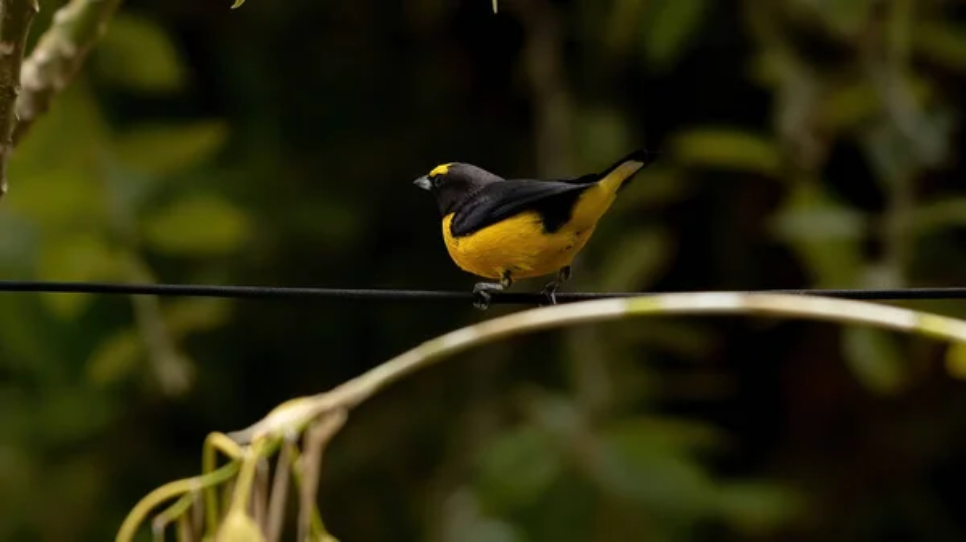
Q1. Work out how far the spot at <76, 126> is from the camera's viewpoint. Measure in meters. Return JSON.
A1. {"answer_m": 1.299}

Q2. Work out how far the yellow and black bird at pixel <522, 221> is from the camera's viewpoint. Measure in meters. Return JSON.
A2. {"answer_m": 0.909}

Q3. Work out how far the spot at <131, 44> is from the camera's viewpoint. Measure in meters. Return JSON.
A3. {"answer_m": 1.287}

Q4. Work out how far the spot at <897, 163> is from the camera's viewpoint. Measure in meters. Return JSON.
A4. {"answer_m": 1.303}

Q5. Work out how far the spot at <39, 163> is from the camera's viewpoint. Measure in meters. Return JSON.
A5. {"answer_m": 1.278}

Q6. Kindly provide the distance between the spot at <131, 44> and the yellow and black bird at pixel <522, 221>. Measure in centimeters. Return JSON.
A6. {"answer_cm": 45.0}

